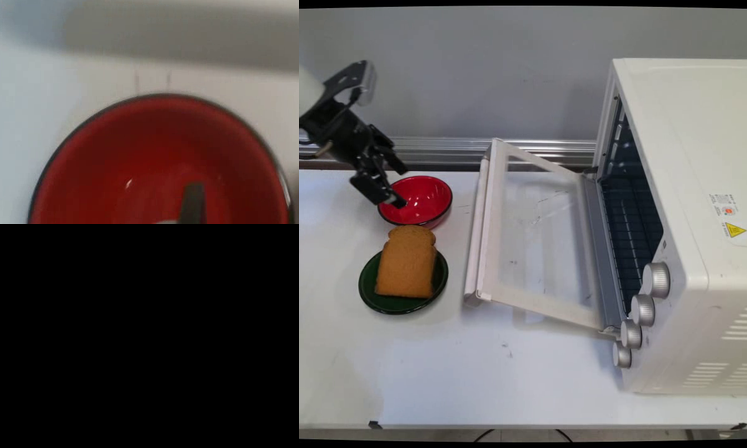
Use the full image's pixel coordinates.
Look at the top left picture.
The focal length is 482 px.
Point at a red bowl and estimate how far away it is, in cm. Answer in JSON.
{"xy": [156, 189], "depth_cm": 33.9}
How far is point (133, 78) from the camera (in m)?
0.36
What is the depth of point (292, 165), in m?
0.35
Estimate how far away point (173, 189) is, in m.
0.34
